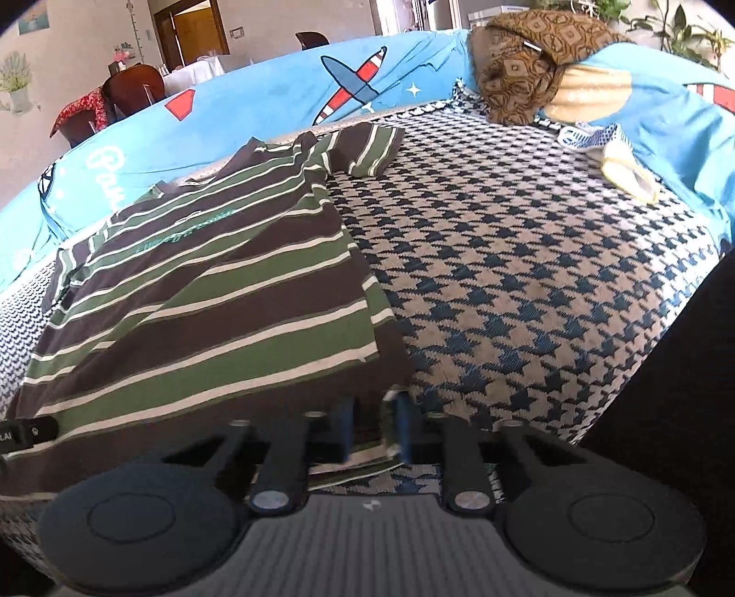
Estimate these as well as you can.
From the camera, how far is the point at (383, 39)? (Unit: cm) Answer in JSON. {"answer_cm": 48.7}
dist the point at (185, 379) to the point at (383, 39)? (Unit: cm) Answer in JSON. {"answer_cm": 65.6}
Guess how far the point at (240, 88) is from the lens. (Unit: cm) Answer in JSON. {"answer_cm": 46.8}
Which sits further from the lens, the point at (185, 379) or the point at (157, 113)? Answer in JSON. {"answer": "point at (157, 113)"}
